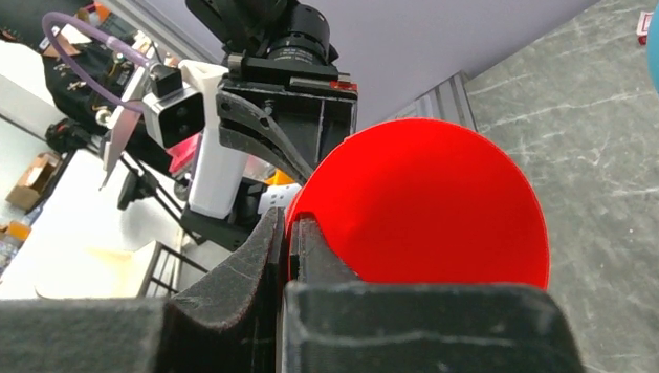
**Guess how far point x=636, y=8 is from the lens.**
Around 59.1 cm.

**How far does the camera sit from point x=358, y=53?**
Around 75.0 cm.

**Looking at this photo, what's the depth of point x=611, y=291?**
Around 44.4 cm.

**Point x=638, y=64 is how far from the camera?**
Around 54.8 cm.

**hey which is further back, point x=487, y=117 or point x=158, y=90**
Point x=487, y=117.

